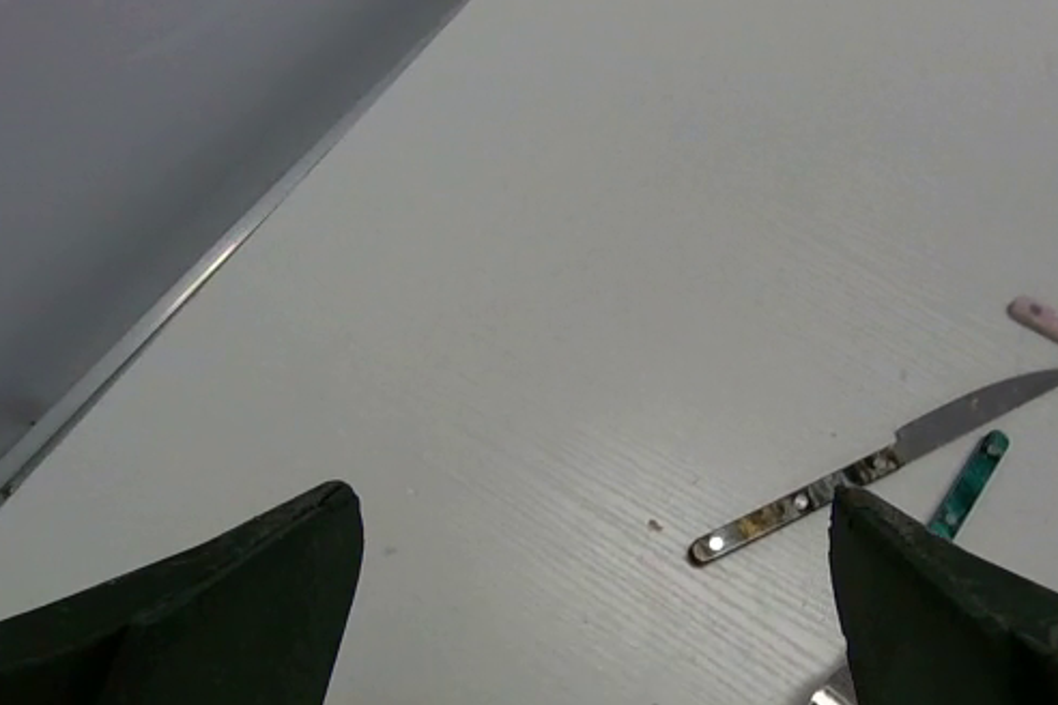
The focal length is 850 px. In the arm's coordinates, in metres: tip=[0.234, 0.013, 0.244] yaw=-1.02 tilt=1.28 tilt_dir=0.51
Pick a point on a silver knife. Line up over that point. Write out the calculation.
Silver knife: pixel (970, 411)
Spot straight below the gripper: (540, 655)
Gap right in the image ≈ 0.211 m
Gap up in the image ≈ 0.120 m
Image right, in the arm's axes = (cos(yaw), sin(yaw)) = (cos(-1.02), sin(-1.02)) = (0.523, -0.852)
Image up, in the arm's axes = (-sin(yaw), cos(yaw)) = (0.852, 0.523)
Move = gap right × image right + gap up × image up = 0.211 × (0.523, -0.852) + 0.120 × (0.852, 0.523) = (0.213, -0.117) m
New position = tip + move = (0.234, 0.013) + (0.213, -0.117) = (0.447, -0.104) m
Distance to move = √(0.213² + (-0.117)²) = 0.243 m
Lined up to begin with (within 0.02 m)? 0.243 ≥ 0.02, so no
